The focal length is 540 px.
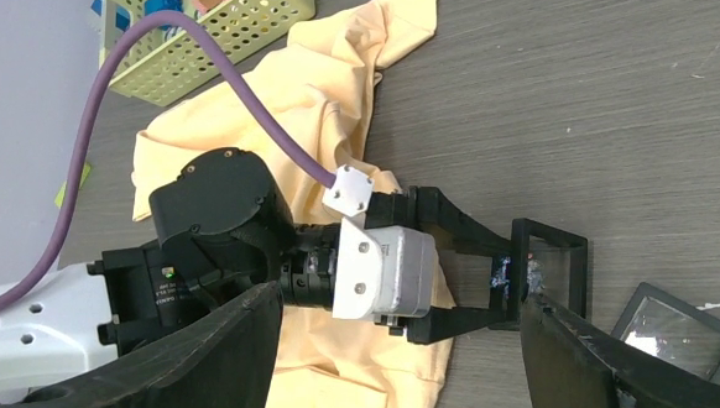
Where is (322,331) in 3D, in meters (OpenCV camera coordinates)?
(-0.033, 0.113, 0.470)

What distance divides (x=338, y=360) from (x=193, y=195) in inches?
8.52

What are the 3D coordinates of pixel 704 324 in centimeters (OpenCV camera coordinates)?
(21.3, 7.4, 30.7)

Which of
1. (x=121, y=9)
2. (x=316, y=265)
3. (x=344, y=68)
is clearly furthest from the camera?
(x=121, y=9)

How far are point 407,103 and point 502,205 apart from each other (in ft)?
0.48

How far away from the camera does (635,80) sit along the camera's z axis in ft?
1.29

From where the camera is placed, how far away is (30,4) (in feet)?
2.91

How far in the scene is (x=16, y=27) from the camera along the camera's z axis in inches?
34.15

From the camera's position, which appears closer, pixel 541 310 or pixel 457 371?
pixel 541 310

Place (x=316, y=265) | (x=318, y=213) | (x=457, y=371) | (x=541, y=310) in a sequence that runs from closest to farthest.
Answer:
(x=541, y=310)
(x=316, y=265)
(x=457, y=371)
(x=318, y=213)

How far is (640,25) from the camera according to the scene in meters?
0.40

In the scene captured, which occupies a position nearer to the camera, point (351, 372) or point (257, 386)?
point (257, 386)

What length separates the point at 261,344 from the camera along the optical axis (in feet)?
0.43

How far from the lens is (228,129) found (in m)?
0.58

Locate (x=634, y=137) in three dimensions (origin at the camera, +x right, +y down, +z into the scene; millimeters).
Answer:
(203, -49, 383)

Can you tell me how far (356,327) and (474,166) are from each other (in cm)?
17.2

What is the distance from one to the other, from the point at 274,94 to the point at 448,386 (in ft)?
1.10

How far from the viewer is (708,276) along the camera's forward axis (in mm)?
329

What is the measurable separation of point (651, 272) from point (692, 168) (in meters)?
0.08

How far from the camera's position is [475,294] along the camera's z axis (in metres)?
0.42

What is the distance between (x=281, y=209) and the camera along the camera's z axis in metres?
0.31

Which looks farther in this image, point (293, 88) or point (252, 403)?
point (293, 88)

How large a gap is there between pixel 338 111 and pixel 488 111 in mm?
128
